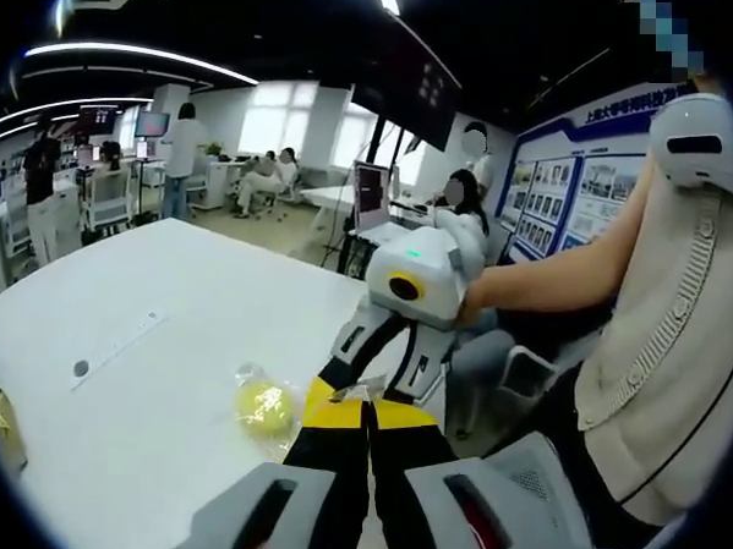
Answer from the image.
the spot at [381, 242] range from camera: 0.84 m
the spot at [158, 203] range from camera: 3.15 m
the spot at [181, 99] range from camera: 3.77 m
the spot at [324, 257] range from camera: 2.89 m
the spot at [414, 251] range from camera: 0.17 m
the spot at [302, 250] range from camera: 2.94 m
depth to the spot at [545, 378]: 0.90 m
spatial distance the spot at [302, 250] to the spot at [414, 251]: 2.88 m
